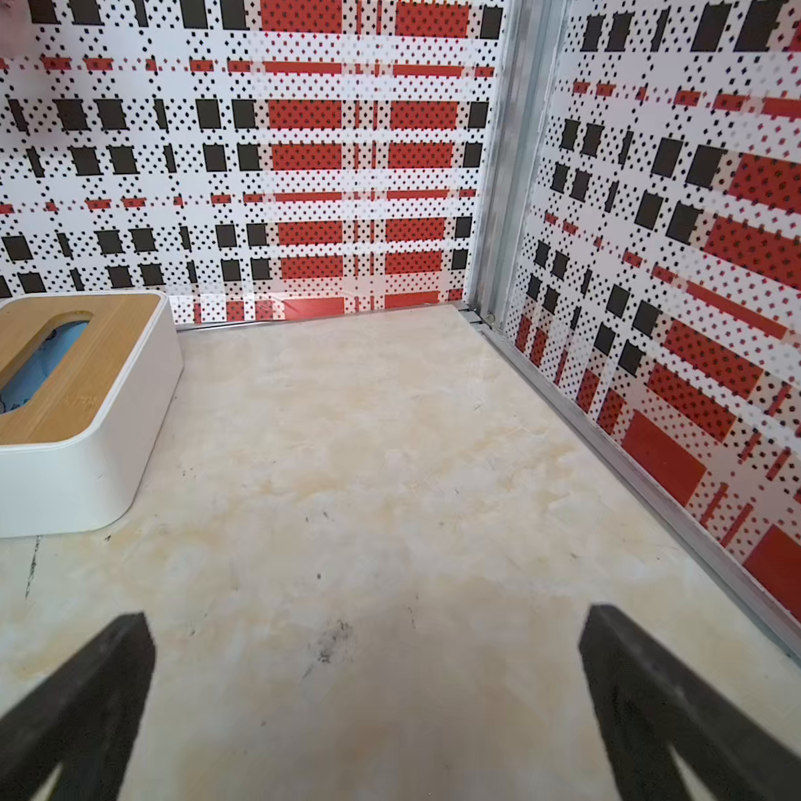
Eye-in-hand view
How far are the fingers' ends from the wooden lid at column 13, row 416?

0.241m

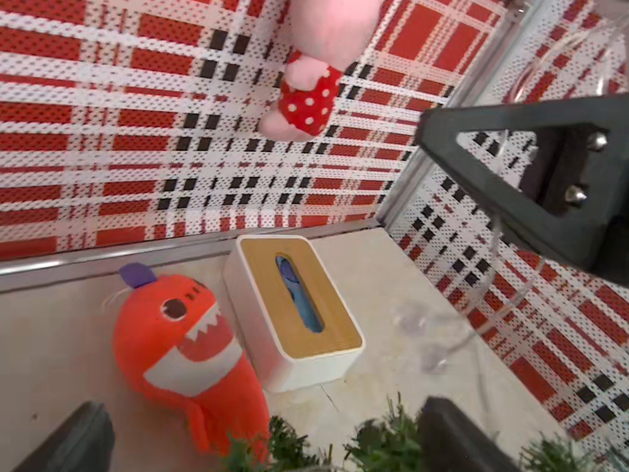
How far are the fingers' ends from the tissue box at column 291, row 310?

0.393m

